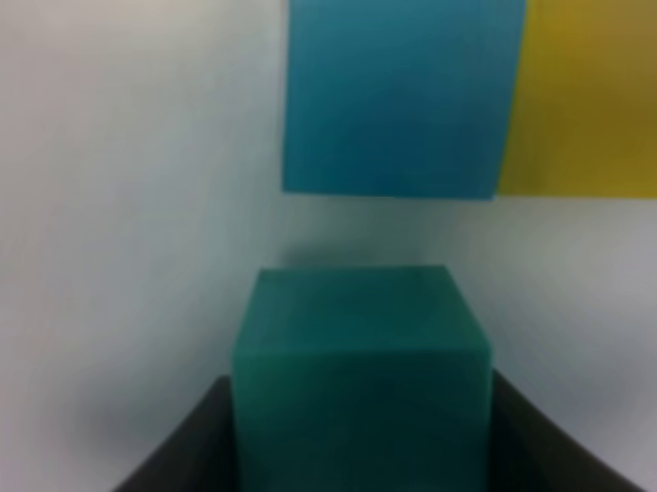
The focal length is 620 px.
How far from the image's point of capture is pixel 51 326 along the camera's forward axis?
0.150 meters

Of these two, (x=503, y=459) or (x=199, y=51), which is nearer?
(x=503, y=459)

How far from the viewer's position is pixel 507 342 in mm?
165

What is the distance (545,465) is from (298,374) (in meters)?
0.042

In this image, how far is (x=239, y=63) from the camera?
5.40 inches

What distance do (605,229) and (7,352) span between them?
0.489 feet

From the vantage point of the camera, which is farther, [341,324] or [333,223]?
[333,223]

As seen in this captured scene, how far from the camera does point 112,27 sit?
13.3 cm

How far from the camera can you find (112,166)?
141mm

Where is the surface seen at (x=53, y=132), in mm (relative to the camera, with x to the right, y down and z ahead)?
(-61, -25, 138)

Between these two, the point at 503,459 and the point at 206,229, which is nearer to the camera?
the point at 503,459

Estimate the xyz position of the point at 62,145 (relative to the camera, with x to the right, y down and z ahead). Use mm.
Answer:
(-59, -23, 139)

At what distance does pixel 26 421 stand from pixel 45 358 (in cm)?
1.8

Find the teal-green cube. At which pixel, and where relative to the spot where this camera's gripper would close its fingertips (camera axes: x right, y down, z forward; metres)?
(360, 360), offset (0.002, -0.012, -0.022)

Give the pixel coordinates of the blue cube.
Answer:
(399, 98)

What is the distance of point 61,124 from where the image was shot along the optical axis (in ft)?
0.452

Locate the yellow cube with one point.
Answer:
(591, 98)

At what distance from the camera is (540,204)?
0.502 ft

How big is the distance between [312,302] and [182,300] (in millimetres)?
49

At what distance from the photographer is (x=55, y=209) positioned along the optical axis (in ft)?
0.468
